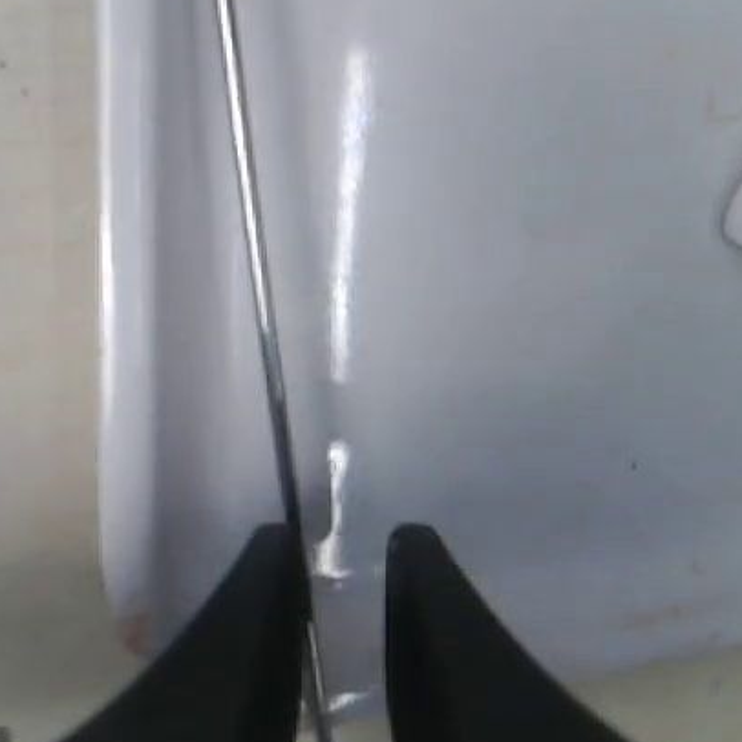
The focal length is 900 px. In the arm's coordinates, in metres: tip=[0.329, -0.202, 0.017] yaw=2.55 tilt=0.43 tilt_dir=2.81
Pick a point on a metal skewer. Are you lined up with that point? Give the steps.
Metal skewer: at (225, 13)
Spot straight below the gripper: (298, 528)
Error right in the picture: about -0.009 m
Error up in the picture: about 0.073 m
Picture right, in the arm's axes = (cos(yaw), sin(yaw)) = (cos(2.55), sin(2.55)) = (-0.830, 0.558)
Picture up, in the arm's axes = (-sin(yaw), cos(yaw)) = (-0.558, -0.830)
Move = error right * picture right + error up * picture up = -0.009 * (-0.830, 0.558) + 0.073 * (-0.558, -0.830) = (-0.033, -0.066) m
Target = tip + move = (0.329, -0.202) + (-0.033, -0.066) = (0.296, -0.268) m
Distance to move = sqrt((-0.033)^2 + (-0.066)^2) = 0.074 m
Lined up (within 0.02 m)? 0.074 >= 0.02, so no
